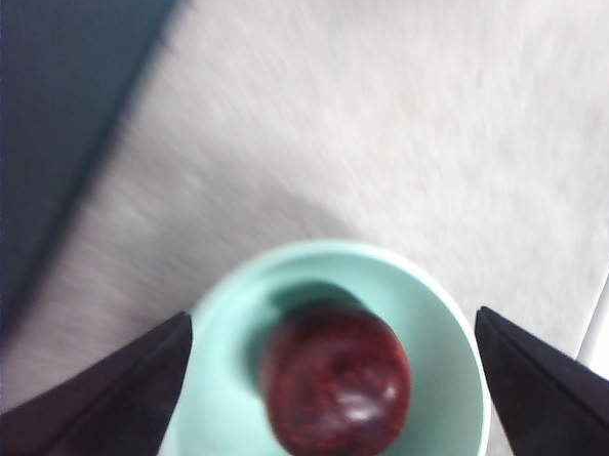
<question>by how far is the plum at pixel (333, 379) above or below the gripper axis in the wrist cam image</question>
<answer>0.045 m down.</answer>
<question>State the lateral offset of the bowl at pixel (441, 323) with respect to the gripper tips.</question>
<answer>0.041 m right.</answer>
<question>Robot, how far forward along the approach axis is the bowl at pixel (441, 323) from your fingertips?</question>
<answer>About 0.055 m.</answer>
<question>In the direction the gripper is pointing, how far off is the plum at pixel (333, 379)?</question>
<answer>About 0.031 m.</answer>
